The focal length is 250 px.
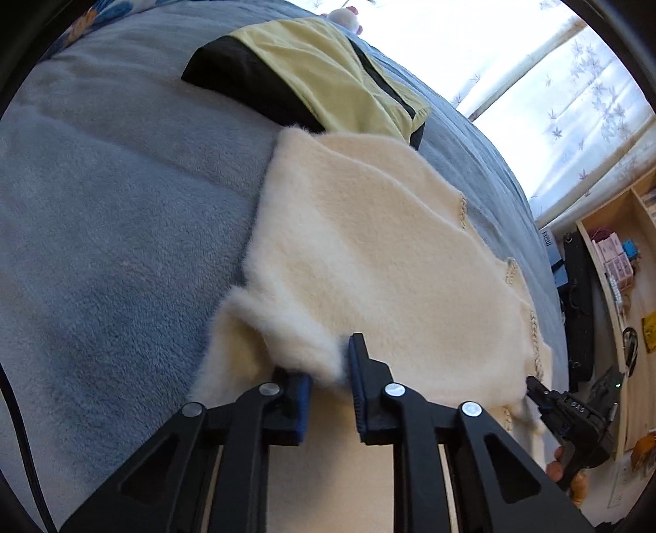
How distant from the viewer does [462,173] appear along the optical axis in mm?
390

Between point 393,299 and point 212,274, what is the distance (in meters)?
0.107

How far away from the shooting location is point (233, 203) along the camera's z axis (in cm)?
13.6

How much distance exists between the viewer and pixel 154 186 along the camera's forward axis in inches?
4.39

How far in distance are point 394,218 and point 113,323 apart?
185 millimetres

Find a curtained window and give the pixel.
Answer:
(554, 82)

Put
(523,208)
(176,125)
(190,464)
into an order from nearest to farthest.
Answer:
(190,464) < (176,125) < (523,208)

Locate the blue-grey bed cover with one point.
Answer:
[103, 205]

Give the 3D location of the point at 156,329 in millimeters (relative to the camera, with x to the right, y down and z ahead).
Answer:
(-73, 22, 89)

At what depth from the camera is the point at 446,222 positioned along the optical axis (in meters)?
0.211

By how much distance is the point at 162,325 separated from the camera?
0.091 metres

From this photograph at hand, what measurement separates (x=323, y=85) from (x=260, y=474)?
0.292m

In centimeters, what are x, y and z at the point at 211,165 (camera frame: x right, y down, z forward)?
(-7.4, -7.2, 13.8)

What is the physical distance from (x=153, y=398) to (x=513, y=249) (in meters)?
0.571

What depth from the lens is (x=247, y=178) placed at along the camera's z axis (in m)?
0.149

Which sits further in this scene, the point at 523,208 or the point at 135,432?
the point at 523,208

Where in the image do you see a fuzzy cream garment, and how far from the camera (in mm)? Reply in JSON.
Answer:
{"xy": [369, 246], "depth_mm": 161}

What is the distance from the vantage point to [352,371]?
0.302 ft

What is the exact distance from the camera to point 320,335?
0.109 m

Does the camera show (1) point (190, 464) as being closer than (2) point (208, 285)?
Yes
